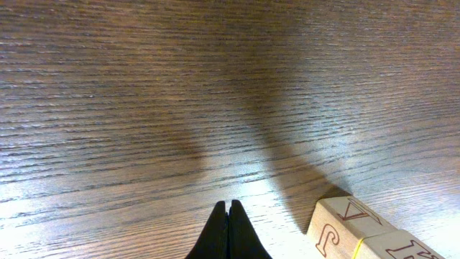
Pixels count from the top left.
Q: how far forward along the gripper's pointing direction is the block @ (346, 222) relative to the finger tips
A: 0.6 inches
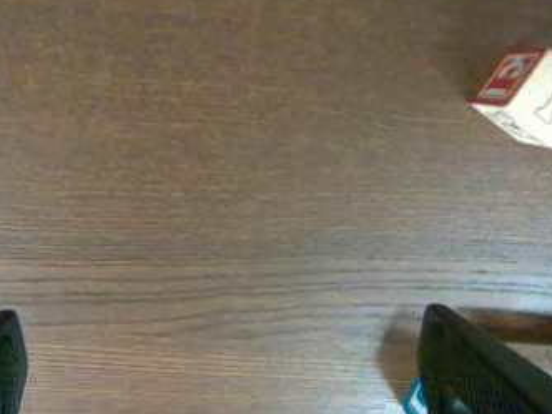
Q: how far forward along the gripper's pointing direction is the pale-wood lettered cube @ (536, 97) relative to the finger tips
A: 5.2 inches
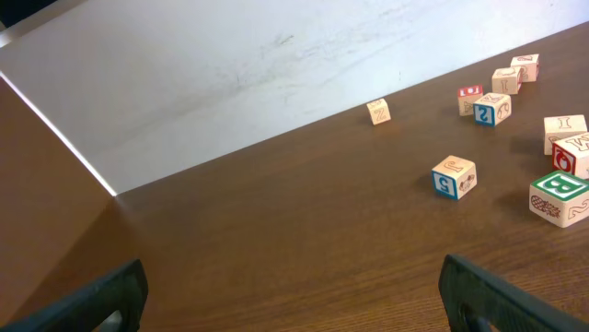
Q: how far forward along the gripper's pointing direction is the green-faced cube @ (559, 192) relative to the finger tips
A: 5.3 inches
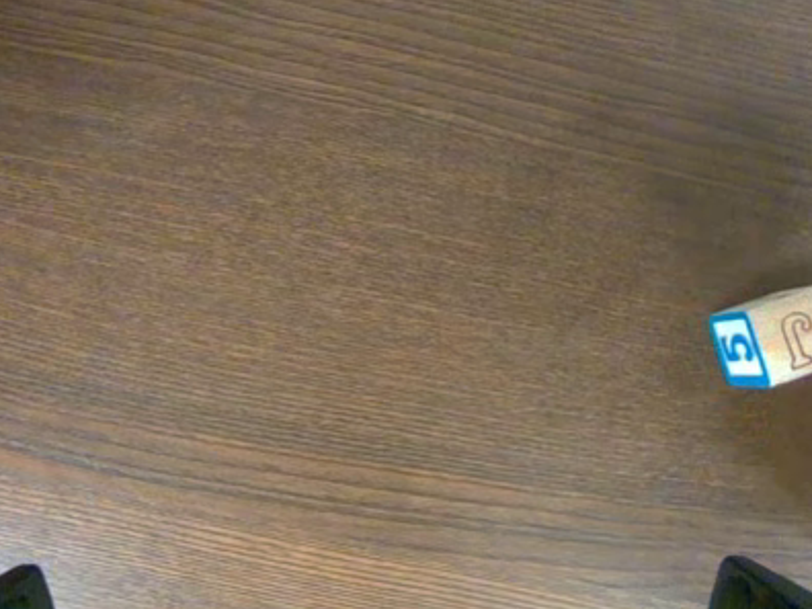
Q: how far forward along the gripper's pointing direction is the pale-wood lettered cube @ (780, 343) relative to the finger tips
A: 5.8 inches
